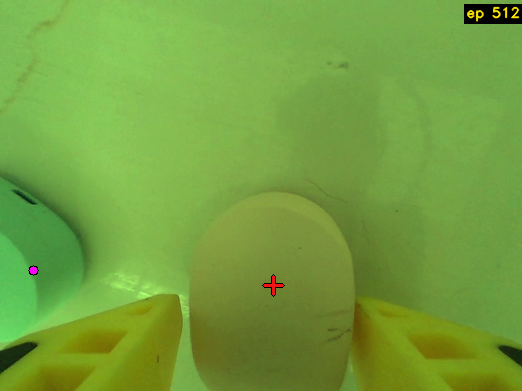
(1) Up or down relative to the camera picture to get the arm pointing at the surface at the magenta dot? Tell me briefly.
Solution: Go up to aim at the surface at the magenta dot.
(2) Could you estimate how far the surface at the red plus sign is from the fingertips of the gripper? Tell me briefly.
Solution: About 2.5 cm from the surface at the red plus sign.
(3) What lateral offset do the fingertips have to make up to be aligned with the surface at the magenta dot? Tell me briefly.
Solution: About 6.4 cm left.
